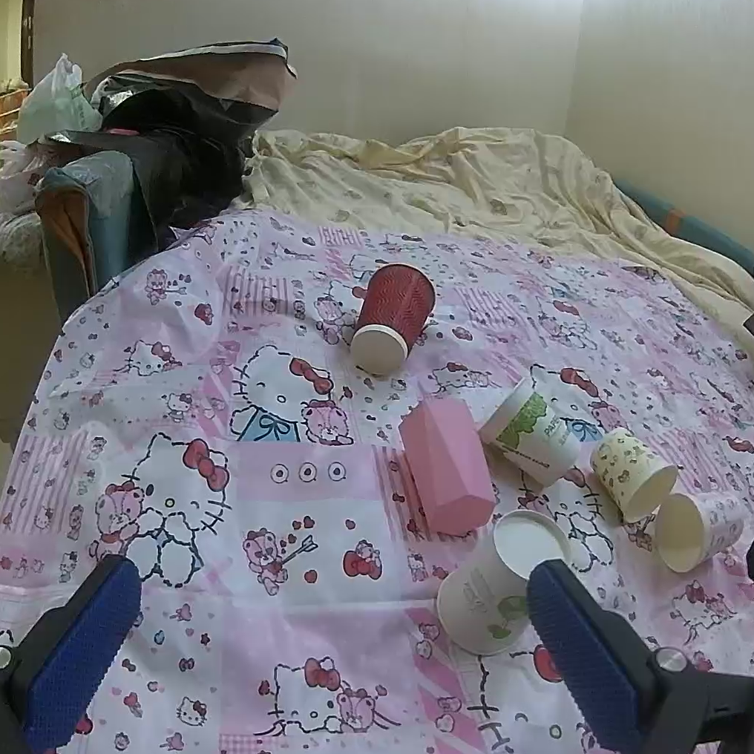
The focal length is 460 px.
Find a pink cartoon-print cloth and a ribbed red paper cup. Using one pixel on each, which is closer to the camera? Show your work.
Pink cartoon-print cloth: at (290, 715), depth ≈ 22.1 cm
Ribbed red paper cup: at (397, 307), depth ≈ 47.9 cm
Comparison: 22.1 < 47.9
Closer: pink cartoon-print cloth
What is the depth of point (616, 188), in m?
1.169
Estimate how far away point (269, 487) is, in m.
0.355
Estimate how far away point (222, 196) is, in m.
0.985
